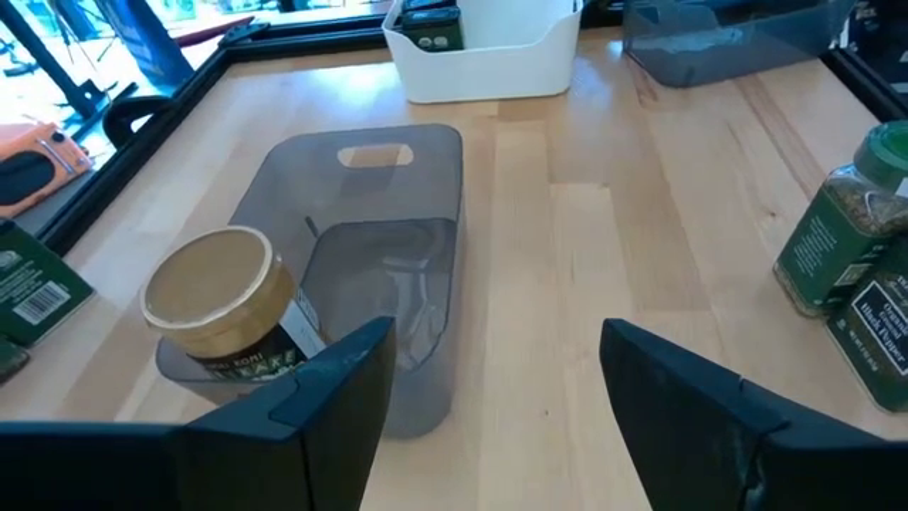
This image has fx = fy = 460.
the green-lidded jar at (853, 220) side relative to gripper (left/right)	right
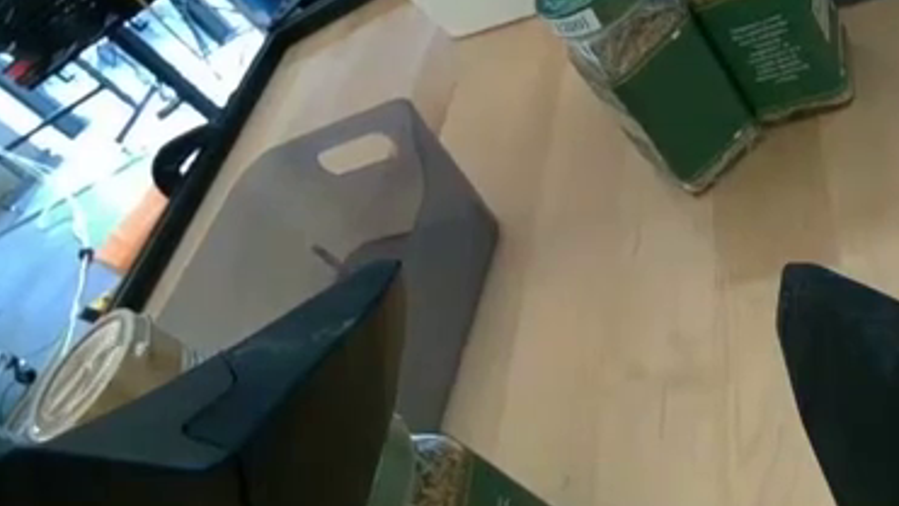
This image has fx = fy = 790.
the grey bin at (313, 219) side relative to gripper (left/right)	left
